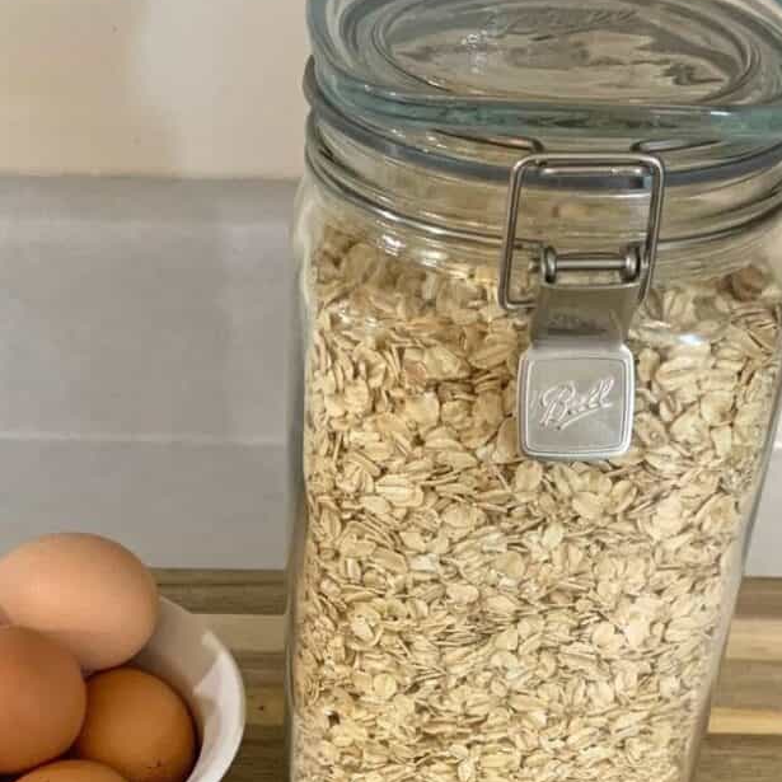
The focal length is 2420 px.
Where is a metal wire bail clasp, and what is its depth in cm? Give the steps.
Location: (581, 319)
Opposite edges: (569, 458), (594, 155)
Size in pixels = √((594 - 569)² + (458 - 155)²) = 304 px
Physical size ≈ 7.2 cm
Depth = focal length · physical size / size in pixels = 2420 · 7.2 / 304 = 57.3 cm
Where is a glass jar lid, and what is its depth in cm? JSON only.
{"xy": [570, 50], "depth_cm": 62.2}
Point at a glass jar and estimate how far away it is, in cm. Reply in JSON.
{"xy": [530, 411], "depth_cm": 58.0}
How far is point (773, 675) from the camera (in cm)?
80.8
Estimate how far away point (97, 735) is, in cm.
69.5
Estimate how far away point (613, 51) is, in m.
0.62
